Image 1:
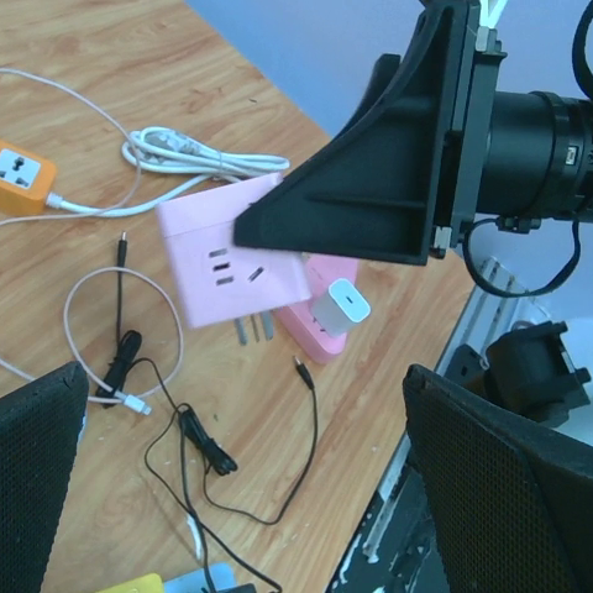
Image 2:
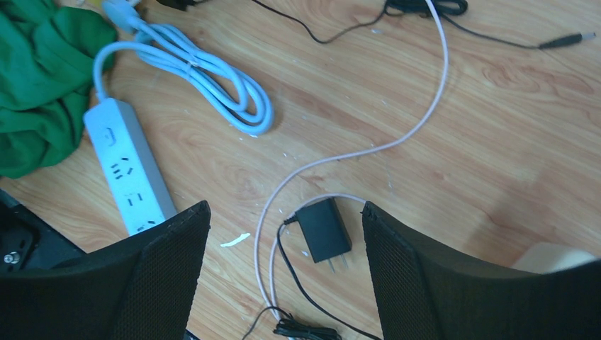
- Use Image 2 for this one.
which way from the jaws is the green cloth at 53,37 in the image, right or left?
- left
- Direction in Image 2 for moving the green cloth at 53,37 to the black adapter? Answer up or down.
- down
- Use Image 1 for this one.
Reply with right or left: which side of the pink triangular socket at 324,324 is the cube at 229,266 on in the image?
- left
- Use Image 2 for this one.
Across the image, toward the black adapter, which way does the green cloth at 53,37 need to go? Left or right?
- right
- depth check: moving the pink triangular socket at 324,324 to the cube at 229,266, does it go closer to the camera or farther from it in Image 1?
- closer
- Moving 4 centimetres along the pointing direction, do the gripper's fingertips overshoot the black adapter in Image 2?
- no
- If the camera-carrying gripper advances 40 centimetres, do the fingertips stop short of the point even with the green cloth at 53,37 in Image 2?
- no
